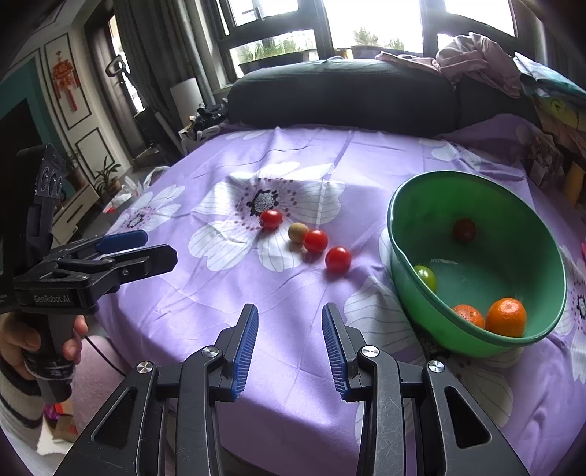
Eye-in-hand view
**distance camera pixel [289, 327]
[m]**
0.197

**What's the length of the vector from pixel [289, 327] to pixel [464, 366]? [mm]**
167

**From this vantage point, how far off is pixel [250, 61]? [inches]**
42.0

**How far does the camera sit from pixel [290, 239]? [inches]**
11.3

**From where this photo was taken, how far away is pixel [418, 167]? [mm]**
345

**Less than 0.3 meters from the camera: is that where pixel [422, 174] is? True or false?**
true

